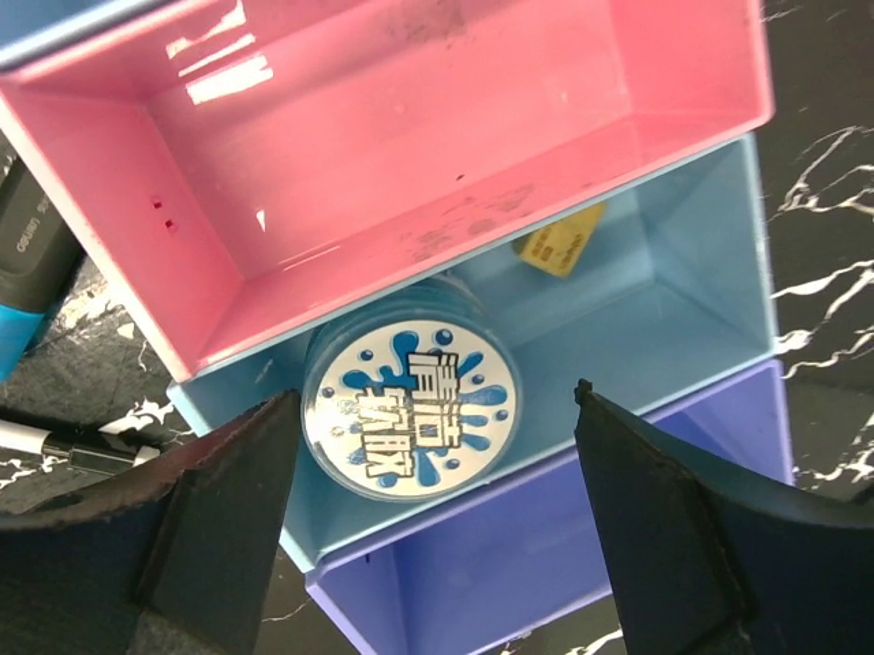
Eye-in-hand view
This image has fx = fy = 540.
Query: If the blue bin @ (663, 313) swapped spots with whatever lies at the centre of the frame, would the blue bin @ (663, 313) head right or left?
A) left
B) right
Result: A)
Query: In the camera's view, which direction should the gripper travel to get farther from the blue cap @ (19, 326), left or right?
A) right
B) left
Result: A)
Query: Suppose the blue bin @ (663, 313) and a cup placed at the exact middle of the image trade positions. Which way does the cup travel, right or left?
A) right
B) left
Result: A)
